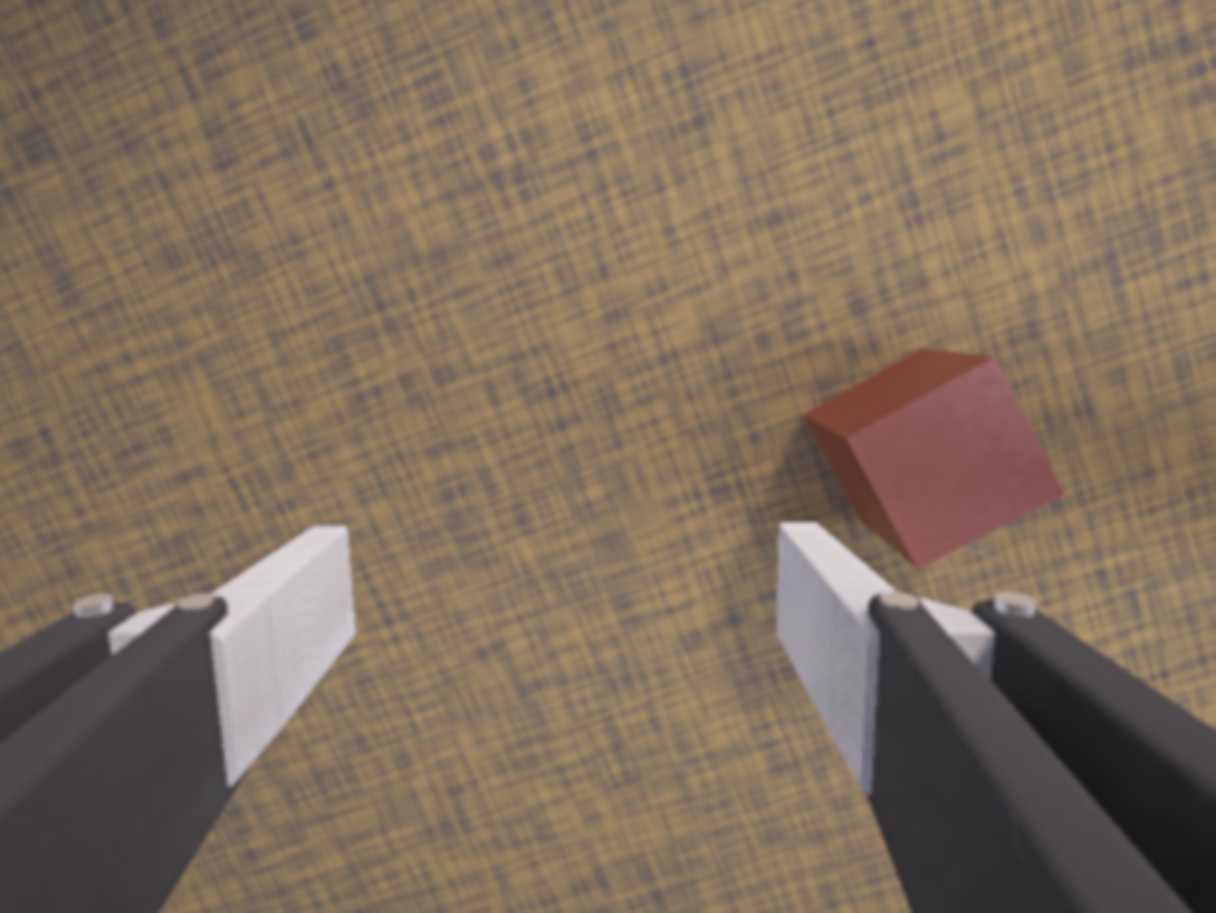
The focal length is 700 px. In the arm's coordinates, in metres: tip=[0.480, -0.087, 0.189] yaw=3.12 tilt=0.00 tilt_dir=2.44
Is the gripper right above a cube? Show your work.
Cube: at (934, 453)
Spot straight below the gripper: (581, 445)
Error right in the image ≈ 0.115 m
Error up in the image ≈ 0.005 m
Image right, in the arm's axes = (cos(yaw), sin(yaw)) = (cos(3.12), sin(3.12)) = (-1.000, 0.022)
Image up, in the arm's axes = (-sin(yaw), cos(yaw)) = (-0.022, -1.000)
Move = error right * image right + error up * image up = 0.115 * (-1.000, 0.022) + 0.005 * (-0.022, -1.000) = (-0.115, -0.002) m
Goal = tip + move = (0.480, -0.087) + (-0.115, -0.002) = (0.365, -0.089) m
Length of the move = sqrt((-0.115)^2 + (-0.002)^2) = 0.115 m
Lined up (within 0.02 m)? 0.115 >= 0.02, so no
